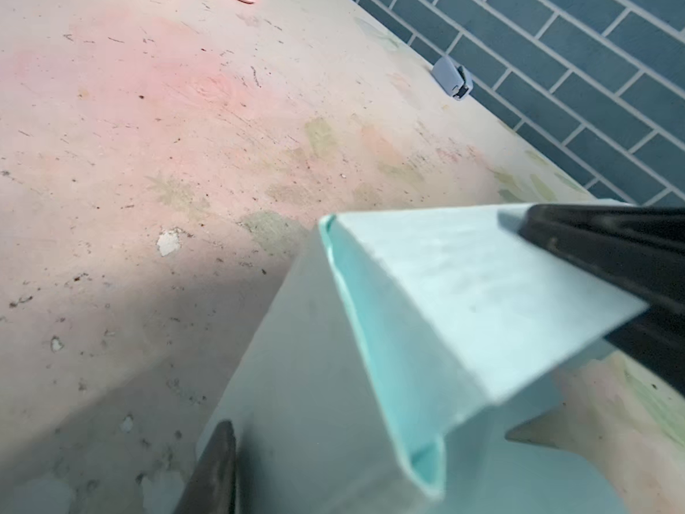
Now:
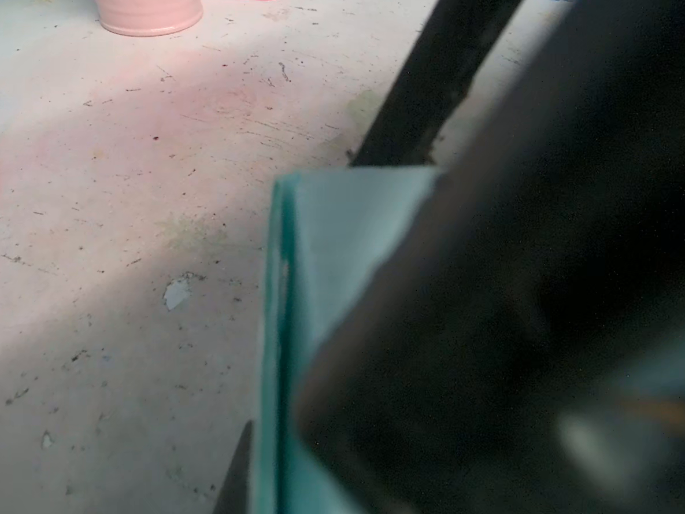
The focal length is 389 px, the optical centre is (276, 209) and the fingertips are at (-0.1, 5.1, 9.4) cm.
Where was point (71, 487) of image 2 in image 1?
[84, 384]
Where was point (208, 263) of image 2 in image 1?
[195, 224]
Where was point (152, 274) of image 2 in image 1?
[145, 222]
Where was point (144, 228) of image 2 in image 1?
[135, 178]
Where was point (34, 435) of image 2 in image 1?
[43, 338]
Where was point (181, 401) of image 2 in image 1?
[176, 330]
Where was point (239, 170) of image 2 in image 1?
[218, 151]
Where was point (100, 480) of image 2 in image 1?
[109, 382]
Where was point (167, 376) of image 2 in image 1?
[163, 308]
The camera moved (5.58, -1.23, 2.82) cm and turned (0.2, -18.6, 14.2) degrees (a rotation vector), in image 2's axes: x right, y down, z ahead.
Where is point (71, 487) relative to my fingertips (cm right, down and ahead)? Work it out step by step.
Same point in image 1: (84, 384)
Lens distortion: small
With the camera's turn undone = (84, 384) rotated by (-0.2, 18.6, -14.2) degrees = (266, 395)
Disparity in x = 266 - 71 = 195 px
Pixels from centre = 266 - 276 = -10 px
Depth = (focal length * move right - pixels from centre * move ahead) / disparity = (389 * 5.58 - (-10) * 2.82) / 195 = (2170.62 - (-28.2)) / 195 = 2198.82 / 195 = 11.3 cm
Right of the camera ≈ -5.9 cm
Down from the camera ≈ 7.5 cm
Offset = (right, down, depth) - fingertips = (-5.9, 7.5, 11.3) - (-0.1, 5.1, 9.4) = (-5.8, 2.4, 1.9) cm
Between the fingers? no
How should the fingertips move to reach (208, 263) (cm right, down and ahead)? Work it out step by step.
Same point in image 1: (195, 224)
Lens distortion: small
With the camera's turn undone = (195, 224) rotated by (-0.2, 18.6, -14.2) degrees = (328, 229)
Disparity in x = 328 - 208 = 120 px
Pixels from centre = 328 - 276 = 52 px
Depth = (focal length * move right - pixels from centre * move ahead) / disparity = (389 * 5.58 - 52 * 2.82) / 120 = (2170.62 - 146.64) / 120 = 2023.98 / 120 = 16.9 cm
Right of the camera ≈ -2.9 cm
Down from the camera ≈ 2.1 cm
Offset = (right, down, depth) - fingertips = (-2.9, 2.1, 16.9) - (-0.1, 5.1, 9.4) = (-2.8, -3.0, 7.5) cm
Between the fingers? no
